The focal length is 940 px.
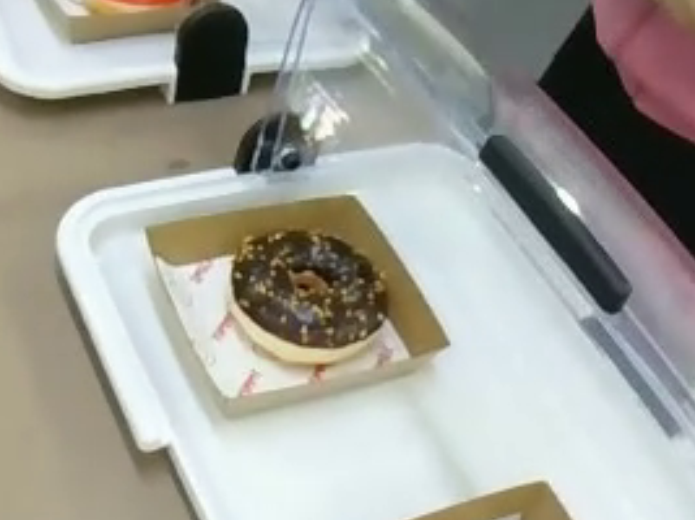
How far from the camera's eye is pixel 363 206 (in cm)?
59.8

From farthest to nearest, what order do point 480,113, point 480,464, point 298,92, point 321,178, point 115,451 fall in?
point 321,178 > point 298,92 > point 480,464 > point 115,451 > point 480,113

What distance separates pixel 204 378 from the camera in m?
0.509

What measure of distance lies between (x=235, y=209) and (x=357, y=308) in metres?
0.116

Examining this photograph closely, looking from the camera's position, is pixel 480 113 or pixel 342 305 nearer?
pixel 480 113

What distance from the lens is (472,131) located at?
414 mm

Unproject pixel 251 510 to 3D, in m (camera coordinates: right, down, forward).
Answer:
(-0.048, 0.125, 0.458)

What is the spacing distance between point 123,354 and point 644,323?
0.272 meters

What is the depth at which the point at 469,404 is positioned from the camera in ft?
1.784

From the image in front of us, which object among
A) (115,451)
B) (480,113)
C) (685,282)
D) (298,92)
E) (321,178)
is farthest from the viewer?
(321,178)

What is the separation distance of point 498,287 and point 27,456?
32.2 centimetres

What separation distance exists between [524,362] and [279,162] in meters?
0.198

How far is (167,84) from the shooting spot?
0.679 meters

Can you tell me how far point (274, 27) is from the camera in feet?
2.465

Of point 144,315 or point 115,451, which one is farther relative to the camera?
point 144,315

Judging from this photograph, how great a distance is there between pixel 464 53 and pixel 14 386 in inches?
11.70

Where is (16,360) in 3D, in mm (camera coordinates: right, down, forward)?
(-182, 54, 495)

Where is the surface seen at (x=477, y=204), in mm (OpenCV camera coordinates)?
(94, -41, 676)

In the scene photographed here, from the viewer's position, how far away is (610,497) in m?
0.521

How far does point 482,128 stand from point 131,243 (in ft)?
0.796

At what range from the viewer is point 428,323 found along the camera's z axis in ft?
1.798

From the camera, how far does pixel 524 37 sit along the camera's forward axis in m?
2.738

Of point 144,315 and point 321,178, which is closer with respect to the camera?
point 144,315
